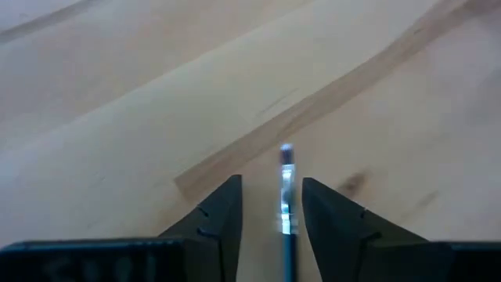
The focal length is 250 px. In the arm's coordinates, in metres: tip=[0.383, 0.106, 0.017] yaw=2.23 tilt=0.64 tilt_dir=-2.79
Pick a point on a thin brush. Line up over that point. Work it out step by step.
Thin brush: at (286, 205)
Where the gripper would land: (272, 188)
Offset right in the image ≈ 0.006 m
Offset up in the image ≈ -0.008 m
Image right, in the arm's axes = (cos(yaw), sin(yaw)) = (cos(2.23), sin(2.23)) = (-0.612, 0.790)
Image up, in the arm's axes = (-sin(yaw), cos(yaw)) = (-0.790, -0.612)
Move = offset right × image right + offset up × image up = 0.006 × (-0.612, 0.790) + (-0.008) × (-0.790, -0.612) = (0.003, 0.010) m
Target = tip + move = (0.383, 0.106) + (0.003, 0.010) = (0.386, 0.116) m
Distance to move = √(0.003² + 0.010²) = 0.010 m
Lined up before the move (within 0.02 m)? 0.010 < 0.02, so yes
